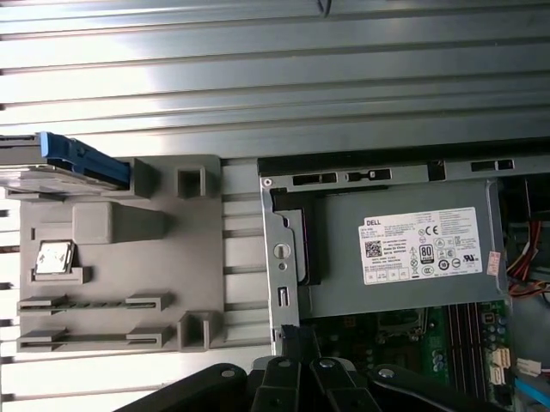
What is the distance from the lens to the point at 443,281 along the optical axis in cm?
21.6

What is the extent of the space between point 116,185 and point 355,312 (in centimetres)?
23.7

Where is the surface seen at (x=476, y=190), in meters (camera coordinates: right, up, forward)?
(0.131, 0.013, 0.219)

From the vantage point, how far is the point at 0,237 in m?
0.37

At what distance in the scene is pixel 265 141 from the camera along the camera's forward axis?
0.38 m

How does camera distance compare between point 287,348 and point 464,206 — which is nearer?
point 287,348

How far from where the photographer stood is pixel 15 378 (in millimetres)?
364

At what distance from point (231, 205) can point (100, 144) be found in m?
0.16

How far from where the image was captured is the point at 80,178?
0.26 metres

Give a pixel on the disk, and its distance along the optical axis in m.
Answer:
[77,157], 0.240 m

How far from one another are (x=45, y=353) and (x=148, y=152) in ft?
0.81

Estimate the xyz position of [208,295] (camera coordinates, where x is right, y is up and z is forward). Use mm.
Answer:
(-72, -92, 365)

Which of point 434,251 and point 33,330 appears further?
point 33,330

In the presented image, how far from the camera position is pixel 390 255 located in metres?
0.22

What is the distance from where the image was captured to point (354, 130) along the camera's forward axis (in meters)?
0.38

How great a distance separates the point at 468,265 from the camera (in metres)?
0.22

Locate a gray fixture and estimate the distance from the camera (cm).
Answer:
[112, 257], 36.4 cm

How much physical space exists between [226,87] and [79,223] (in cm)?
22.7

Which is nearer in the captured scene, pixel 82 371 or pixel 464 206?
pixel 464 206
